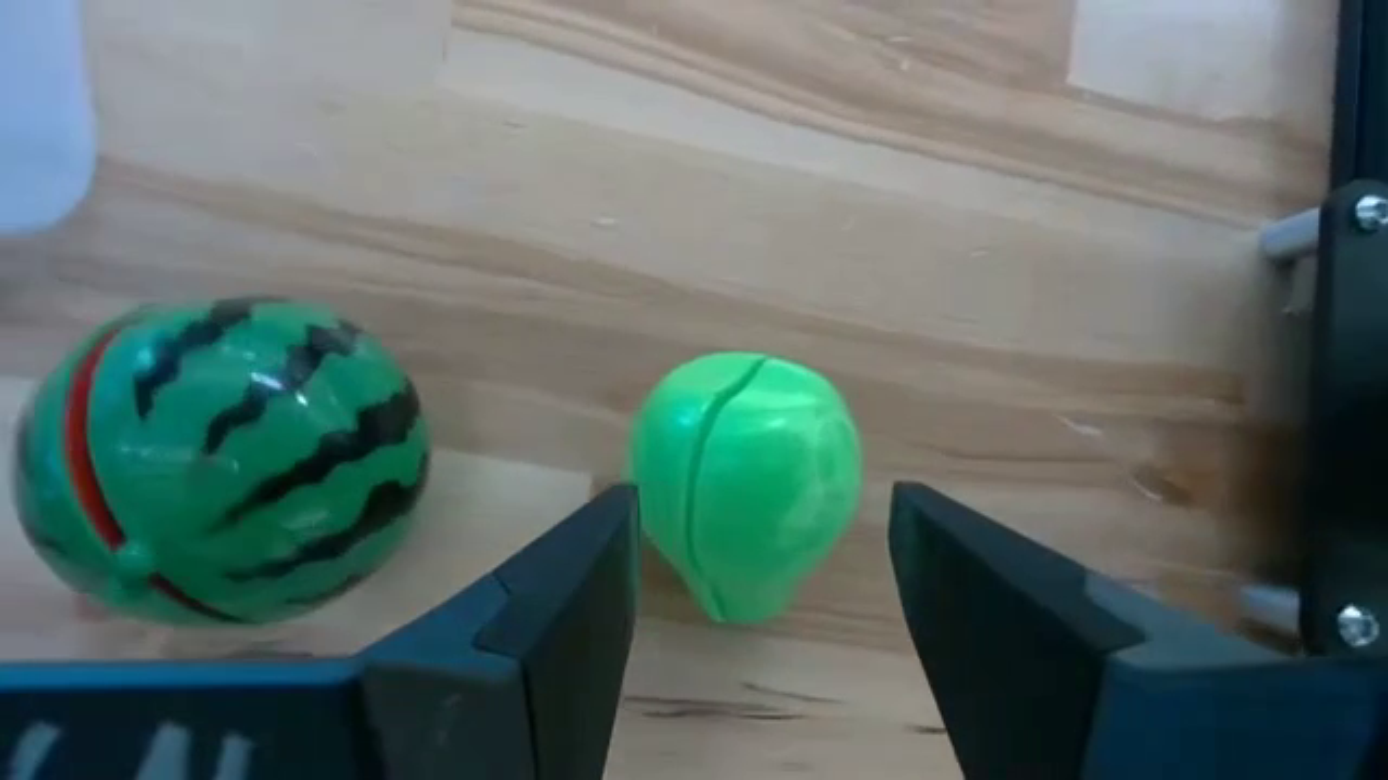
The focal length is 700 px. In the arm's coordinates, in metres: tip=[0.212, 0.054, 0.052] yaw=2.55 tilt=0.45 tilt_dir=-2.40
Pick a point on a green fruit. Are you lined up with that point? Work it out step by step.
Green fruit: at (749, 488)
Where the gripper would land: (745, 502)
Gap right in the image ≈ 0.001 m
Gap up in the image ≈ 0.003 m
Image right, in the arm's axes = (cos(yaw), sin(yaw)) = (cos(2.55), sin(2.55)) = (-0.830, 0.558)
Image up, in the arm's axes = (-sin(yaw), cos(yaw)) = (-0.558, -0.830)
Move = gap right × image right + gap up × image up = 0.001 × (-0.830, 0.558) + 0.003 × (-0.558, -0.830) = (-0.003, -0.002) m
Goal = tip + move = (0.212, 0.054) + (-0.003, -0.002) = (0.209, 0.052) m
Distance to move = √((-0.003)² + (-0.002)²) = 0.004 m
Lined up (within 0.02 m)? 0.004 < 0.02, so yes
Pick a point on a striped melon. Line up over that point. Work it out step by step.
Striped melon: at (220, 460)
Where the gripper would land: (745, 502)
Gap right in the image ≈ -0.089 m
Gap up in the image ≈ 0.007 m
Image right, in the arm's axes = (cos(yaw), sin(yaw)) = (cos(2.55), sin(2.55)) = (-0.830, 0.558)
Image up, in the arm's axes = (-sin(yaw), cos(yaw)) = (-0.558, -0.830)
Move = gap right × image right + gap up × image up = -0.089 × (-0.830, 0.558) + 0.007 × (-0.558, -0.830) = (0.070, -0.055) m
Goal = tip + move = (0.212, 0.054) + (0.070, -0.055) = (0.282, -0.001) m
Distance to move = √(0.070² + (-0.055)²) = 0.089 m
Lined up before moving (within 0.02 m)? 0.089 ≥ 0.02, so no
